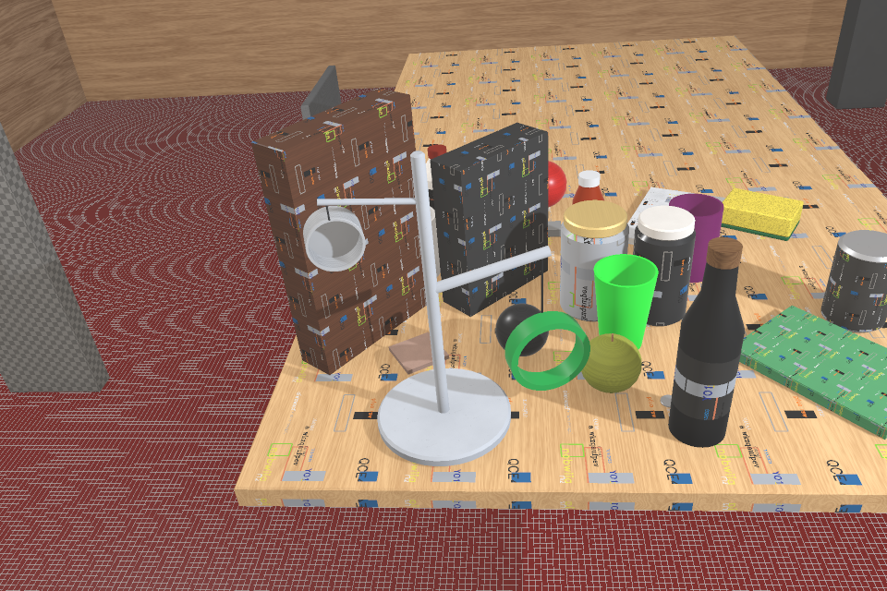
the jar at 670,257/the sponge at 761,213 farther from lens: the sponge
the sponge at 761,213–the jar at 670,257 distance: 30.9 cm
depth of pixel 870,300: 88.7 cm
